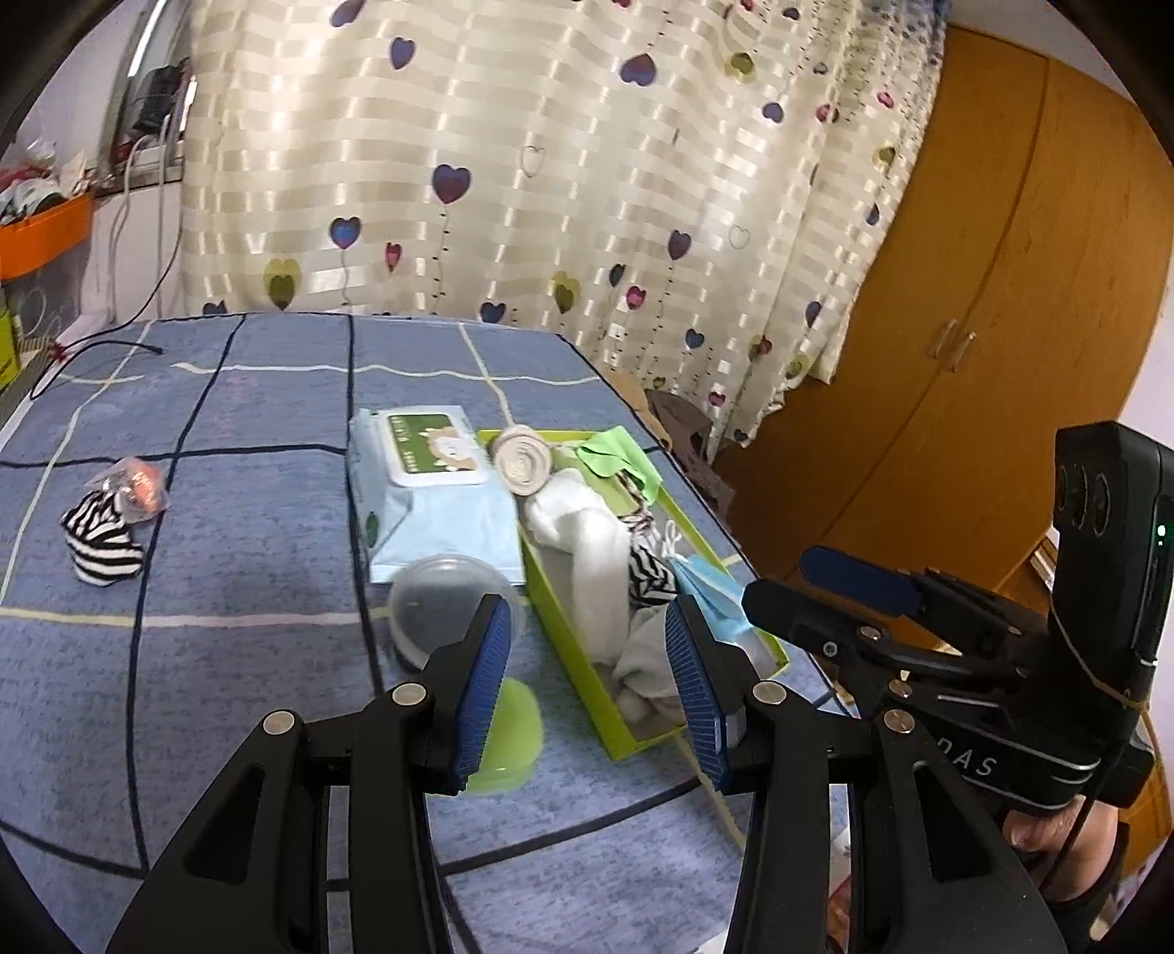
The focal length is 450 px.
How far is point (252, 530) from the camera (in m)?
0.25
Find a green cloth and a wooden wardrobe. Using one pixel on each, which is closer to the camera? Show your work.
Green cloth: pixel (609, 452), depth ~ 41.0 cm
Wooden wardrobe: pixel (943, 372), depth ~ 70.0 cm
Comparison: 41.0 < 70.0
Closer: green cloth
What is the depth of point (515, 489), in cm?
33.4
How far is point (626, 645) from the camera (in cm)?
26.6
